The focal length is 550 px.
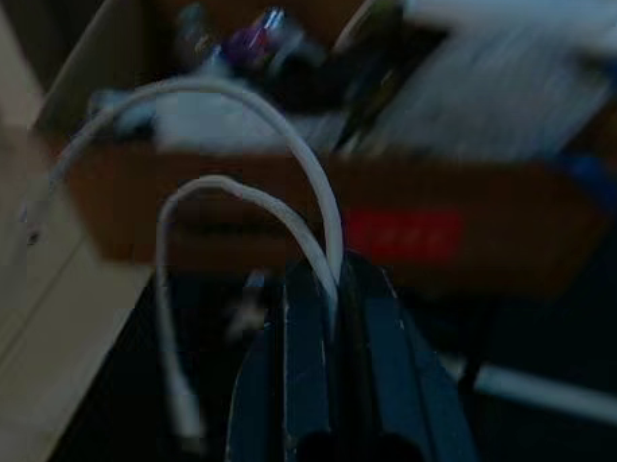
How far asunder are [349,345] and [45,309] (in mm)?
1048

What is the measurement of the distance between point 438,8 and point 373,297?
37.4 cm

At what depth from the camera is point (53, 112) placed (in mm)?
459

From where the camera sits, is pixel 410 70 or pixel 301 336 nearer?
pixel 301 336

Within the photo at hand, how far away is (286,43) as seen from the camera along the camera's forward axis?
1.857 feet

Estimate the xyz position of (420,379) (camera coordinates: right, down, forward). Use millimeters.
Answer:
(15, 19, 74)

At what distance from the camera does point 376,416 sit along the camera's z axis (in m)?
0.07

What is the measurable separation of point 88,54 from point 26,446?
0.65 m

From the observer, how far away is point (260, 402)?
0.237 ft

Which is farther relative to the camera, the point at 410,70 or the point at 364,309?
the point at 410,70

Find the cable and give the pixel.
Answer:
(245, 193)

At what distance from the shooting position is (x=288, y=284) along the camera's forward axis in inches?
3.63

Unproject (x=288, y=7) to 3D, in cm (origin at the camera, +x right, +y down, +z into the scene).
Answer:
(-2.3, -26.6, 63.0)

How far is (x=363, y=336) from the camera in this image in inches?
3.12

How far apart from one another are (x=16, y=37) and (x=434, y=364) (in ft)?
4.01

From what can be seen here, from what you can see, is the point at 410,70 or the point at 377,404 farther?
the point at 410,70

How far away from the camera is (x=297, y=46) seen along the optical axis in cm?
56.3

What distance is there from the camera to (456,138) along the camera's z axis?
417mm
